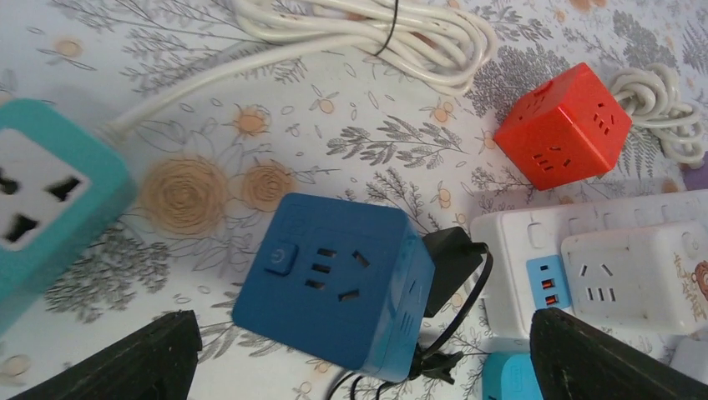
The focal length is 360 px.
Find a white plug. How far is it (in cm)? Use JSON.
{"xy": [635, 267], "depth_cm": 19.5}
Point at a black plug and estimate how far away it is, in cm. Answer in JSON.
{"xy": [456, 254], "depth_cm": 19.8}
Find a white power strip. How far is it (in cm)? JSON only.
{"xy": [522, 233], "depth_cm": 22.8}
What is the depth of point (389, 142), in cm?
23.8
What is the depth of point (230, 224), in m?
0.185
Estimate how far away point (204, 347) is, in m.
0.168
